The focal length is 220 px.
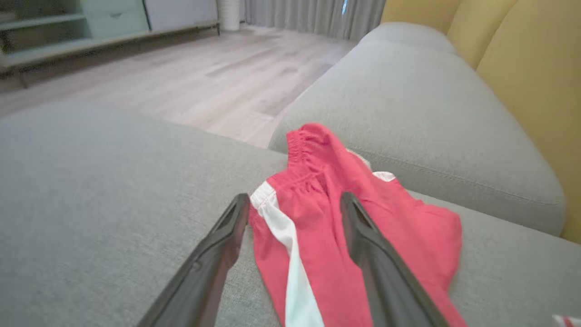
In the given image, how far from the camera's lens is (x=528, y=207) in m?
0.348

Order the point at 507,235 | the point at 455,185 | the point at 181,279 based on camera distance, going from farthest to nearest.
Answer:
1. the point at 455,185
2. the point at 507,235
3. the point at 181,279

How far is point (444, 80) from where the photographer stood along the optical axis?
0.660 meters

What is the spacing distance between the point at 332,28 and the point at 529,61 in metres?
2.943

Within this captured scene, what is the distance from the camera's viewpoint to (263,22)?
10.812 ft

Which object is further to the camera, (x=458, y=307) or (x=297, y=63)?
(x=297, y=63)

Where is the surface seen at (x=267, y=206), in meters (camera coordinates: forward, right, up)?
(0.176, -0.019, -0.020)

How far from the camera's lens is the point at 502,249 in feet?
0.712

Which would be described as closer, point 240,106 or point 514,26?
point 514,26

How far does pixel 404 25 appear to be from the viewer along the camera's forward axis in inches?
70.13

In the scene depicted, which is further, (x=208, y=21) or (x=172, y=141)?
(x=208, y=21)

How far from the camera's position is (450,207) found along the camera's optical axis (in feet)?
0.907

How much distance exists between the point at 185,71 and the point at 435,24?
2.144m

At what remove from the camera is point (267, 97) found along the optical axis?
1364 mm

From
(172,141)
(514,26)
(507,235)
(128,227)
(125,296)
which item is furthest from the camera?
(514,26)

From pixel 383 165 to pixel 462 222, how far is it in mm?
172

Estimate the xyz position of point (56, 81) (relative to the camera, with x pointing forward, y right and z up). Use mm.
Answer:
(1361, -1508, 647)

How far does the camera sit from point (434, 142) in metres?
0.402

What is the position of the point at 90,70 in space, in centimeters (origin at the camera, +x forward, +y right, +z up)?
(152.0, -142.2, 78.5)

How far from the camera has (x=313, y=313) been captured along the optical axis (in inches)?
5.26

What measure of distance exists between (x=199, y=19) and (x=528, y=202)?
9.287 feet

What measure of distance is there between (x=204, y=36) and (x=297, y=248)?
3064 millimetres

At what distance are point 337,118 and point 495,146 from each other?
305 millimetres
